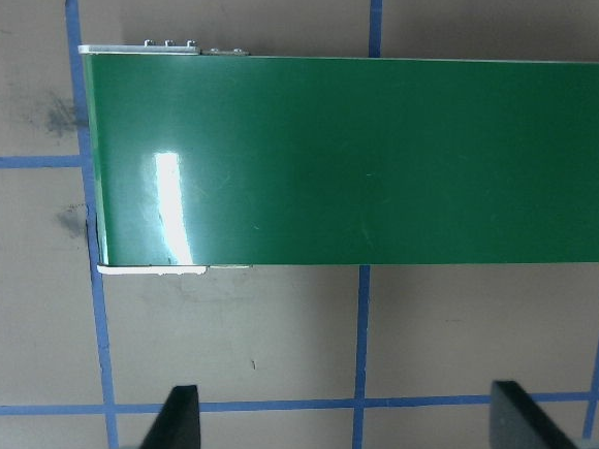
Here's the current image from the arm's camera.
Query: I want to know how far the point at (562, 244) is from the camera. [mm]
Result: 367
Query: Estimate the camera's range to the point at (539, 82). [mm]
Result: 341
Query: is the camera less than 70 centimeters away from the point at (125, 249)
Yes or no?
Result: yes
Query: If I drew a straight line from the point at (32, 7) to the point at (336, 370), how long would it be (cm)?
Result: 40.5
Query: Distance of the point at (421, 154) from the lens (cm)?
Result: 34.8
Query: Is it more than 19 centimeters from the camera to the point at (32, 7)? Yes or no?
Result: yes
